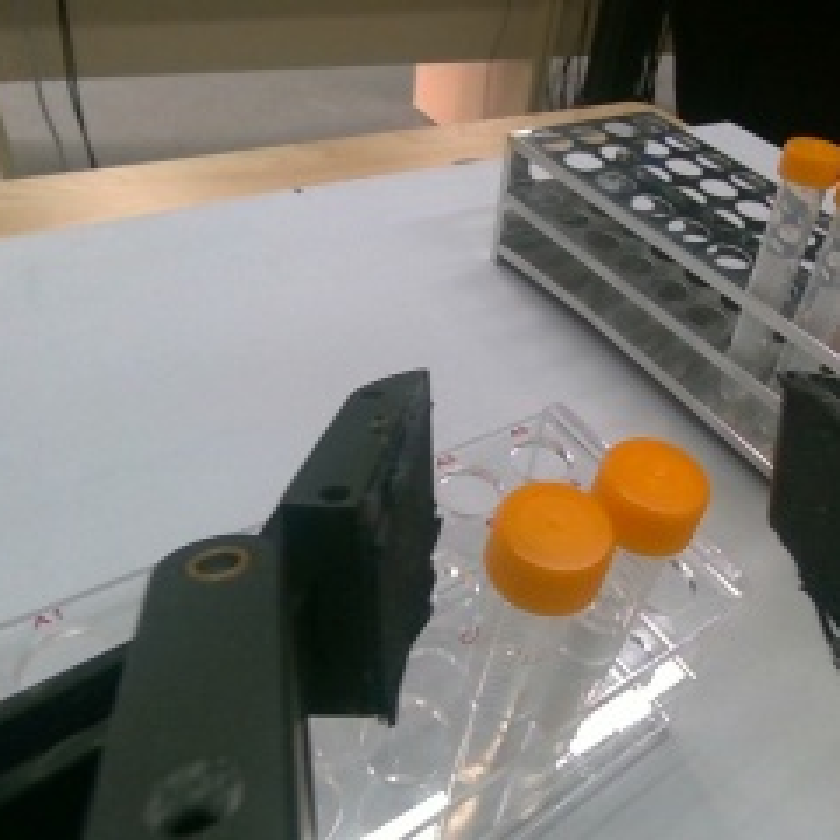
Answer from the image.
How wide is the orange cap near x=551, y=540 from the gripper's point of view?
Answer:
0.8 in
From this vantage point, how far off is the orange cap near x=551, y=540?
a. 2.9 in b. 4.9 in
Answer:
b
